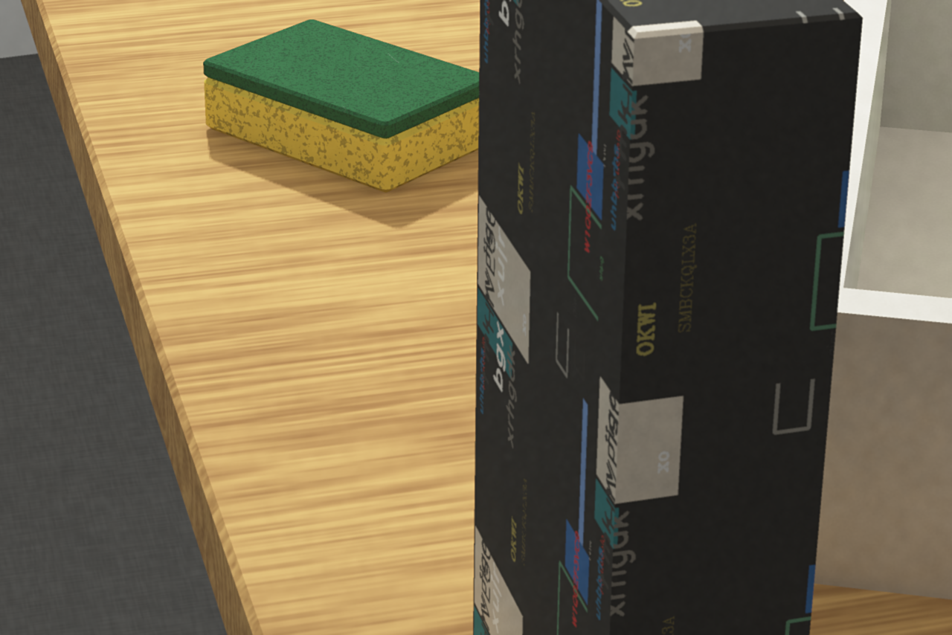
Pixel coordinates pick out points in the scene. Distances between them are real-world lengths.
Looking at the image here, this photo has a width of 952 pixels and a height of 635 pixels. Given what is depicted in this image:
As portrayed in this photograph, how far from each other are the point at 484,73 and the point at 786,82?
0.098m

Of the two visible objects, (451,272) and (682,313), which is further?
(451,272)

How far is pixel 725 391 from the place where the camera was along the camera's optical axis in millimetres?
445

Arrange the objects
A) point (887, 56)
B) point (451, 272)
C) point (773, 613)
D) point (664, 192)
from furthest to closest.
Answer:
point (887, 56)
point (451, 272)
point (773, 613)
point (664, 192)

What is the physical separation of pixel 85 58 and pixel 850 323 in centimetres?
42.3

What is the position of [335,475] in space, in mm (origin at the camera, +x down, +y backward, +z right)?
(42, -650, -37)

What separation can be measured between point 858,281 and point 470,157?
15.3cm

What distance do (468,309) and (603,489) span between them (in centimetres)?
28.3

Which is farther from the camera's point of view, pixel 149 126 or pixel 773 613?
pixel 149 126

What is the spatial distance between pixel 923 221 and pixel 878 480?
213mm

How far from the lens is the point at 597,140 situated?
0.434m

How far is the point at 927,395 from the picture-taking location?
0.577 metres

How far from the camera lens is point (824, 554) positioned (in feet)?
1.975

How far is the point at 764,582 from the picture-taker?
467 mm

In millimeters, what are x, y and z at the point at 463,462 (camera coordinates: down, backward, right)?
(39, -656, -3)

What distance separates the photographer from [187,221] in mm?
788

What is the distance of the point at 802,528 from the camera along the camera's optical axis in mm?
464

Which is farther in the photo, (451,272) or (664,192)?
(451,272)

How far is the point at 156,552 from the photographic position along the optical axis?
2174 mm

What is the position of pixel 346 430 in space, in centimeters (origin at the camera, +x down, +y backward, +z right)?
(3.1, -67.1, -3.5)

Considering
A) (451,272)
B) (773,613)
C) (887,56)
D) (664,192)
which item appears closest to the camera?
(664,192)

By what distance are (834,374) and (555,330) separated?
0.126m

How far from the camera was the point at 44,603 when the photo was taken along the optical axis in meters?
2.102
